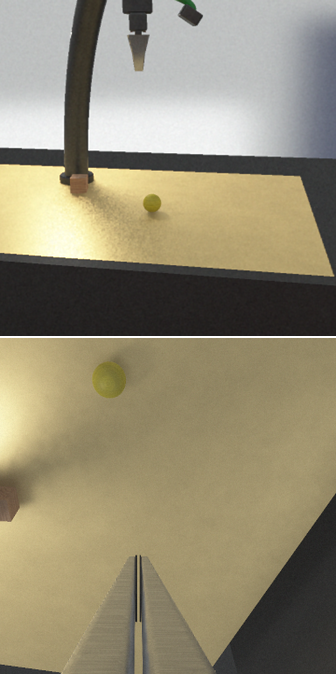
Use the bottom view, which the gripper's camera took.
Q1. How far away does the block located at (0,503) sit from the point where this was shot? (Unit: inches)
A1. Around 15.8 inches.

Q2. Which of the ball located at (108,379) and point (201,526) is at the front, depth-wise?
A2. I'd say the ball located at (108,379).

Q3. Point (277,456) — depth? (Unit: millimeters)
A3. Roughly 442 millimeters.

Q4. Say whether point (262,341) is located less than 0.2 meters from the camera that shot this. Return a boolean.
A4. false

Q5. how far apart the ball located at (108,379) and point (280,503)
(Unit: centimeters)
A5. approx 31.9 centimeters

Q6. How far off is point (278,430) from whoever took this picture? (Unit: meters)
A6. I'd say 0.421 meters.

